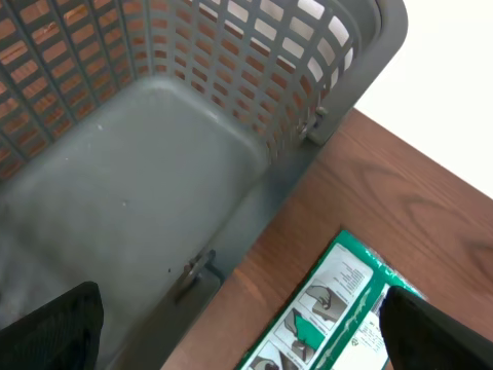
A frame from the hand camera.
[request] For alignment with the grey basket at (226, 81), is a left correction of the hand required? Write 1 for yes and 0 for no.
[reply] 1
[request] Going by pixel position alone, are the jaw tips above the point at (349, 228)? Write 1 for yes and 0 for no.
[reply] 0.
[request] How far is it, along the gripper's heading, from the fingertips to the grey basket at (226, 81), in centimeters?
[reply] In the pointing direction, the distance still to close between the jaws and the grey basket at (226, 81) is 38.1 cm.
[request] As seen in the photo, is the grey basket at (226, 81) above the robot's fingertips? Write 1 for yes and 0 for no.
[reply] 1.
